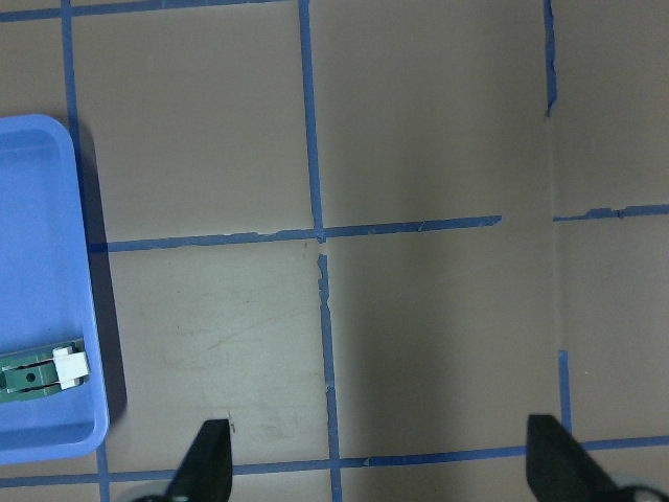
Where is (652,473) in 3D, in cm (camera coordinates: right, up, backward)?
(33.0, -23.0, -50.3)

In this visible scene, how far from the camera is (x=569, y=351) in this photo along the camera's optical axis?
1.635 feet

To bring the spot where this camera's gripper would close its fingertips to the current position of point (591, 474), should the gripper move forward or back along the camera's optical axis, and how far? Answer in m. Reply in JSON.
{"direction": "back", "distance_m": 0.049}

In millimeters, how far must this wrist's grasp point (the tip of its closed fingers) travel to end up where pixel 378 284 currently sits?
337

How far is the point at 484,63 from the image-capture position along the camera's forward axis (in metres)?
0.486

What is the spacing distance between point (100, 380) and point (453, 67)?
0.462m

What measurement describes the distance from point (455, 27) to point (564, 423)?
1.374 ft

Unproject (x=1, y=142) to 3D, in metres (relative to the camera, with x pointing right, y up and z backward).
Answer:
(-0.331, 0.108, -0.475)

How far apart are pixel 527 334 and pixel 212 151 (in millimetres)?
371

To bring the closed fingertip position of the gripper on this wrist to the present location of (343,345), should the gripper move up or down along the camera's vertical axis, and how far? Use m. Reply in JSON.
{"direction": "down", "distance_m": 0.038}

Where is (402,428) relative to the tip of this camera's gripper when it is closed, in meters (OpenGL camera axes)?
(0.055, -0.124, -0.341)

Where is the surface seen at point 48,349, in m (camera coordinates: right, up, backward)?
(-0.277, -0.093, -0.464)

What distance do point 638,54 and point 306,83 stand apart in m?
0.335

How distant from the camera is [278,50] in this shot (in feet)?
1.594

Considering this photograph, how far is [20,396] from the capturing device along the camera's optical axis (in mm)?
454

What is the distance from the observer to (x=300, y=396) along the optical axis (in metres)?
0.500

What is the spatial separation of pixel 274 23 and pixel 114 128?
0.192 meters

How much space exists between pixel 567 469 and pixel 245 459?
1.453 ft

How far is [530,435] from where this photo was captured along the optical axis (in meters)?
0.142

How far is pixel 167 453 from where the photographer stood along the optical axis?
19.78 inches

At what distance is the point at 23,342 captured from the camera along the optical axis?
1.621 ft

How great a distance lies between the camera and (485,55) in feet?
1.595
